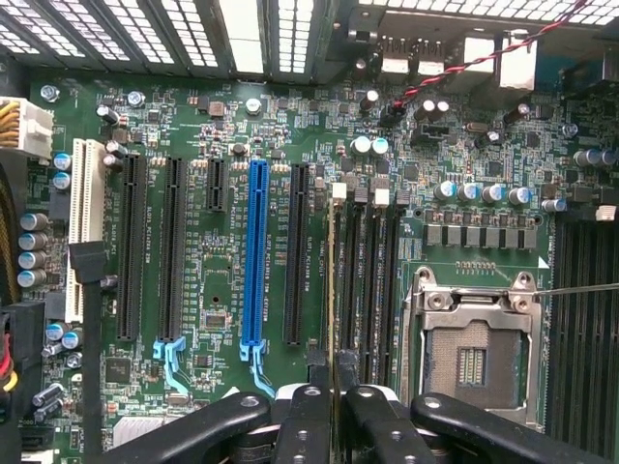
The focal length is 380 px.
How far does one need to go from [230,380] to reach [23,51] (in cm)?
18.4

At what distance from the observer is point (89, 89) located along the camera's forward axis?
0.621 feet

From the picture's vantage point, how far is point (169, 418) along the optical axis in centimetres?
19.2

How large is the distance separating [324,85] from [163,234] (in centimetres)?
11.1

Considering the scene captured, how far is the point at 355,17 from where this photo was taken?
16.7 cm

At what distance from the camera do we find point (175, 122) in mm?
192

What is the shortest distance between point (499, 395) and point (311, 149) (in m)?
0.164

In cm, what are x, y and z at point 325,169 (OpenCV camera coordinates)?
(0.9, -3.5, 19.8)

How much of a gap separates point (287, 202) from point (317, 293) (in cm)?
4.9

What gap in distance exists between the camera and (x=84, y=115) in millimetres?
189

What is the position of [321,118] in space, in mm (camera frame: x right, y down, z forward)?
(7, -61, 197)

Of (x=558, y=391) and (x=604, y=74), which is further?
(x=558, y=391)

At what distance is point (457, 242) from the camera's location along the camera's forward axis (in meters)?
0.197

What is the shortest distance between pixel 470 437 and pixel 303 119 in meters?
0.158

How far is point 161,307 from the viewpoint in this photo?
0.604 ft

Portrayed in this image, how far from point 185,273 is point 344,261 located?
0.268 ft

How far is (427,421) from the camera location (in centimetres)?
9.7

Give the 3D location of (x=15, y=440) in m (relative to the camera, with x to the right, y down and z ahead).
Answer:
(-0.128, 0.089, 0.165)

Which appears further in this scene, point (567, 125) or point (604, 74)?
point (567, 125)

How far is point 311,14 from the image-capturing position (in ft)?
0.441
